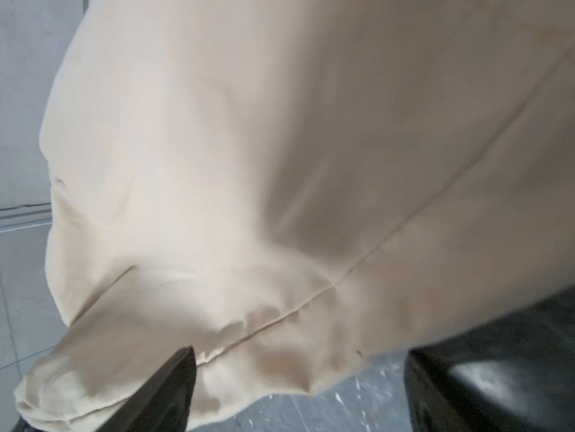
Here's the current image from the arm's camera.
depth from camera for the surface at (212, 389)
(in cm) 14.3 centimeters
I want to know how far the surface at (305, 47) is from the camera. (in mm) 85 millimeters
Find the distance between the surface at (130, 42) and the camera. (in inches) 5.3 inches
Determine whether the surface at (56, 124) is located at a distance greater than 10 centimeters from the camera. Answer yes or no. Yes
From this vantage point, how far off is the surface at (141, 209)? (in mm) 181 millimeters
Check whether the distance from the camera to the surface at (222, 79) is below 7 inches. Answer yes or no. Yes
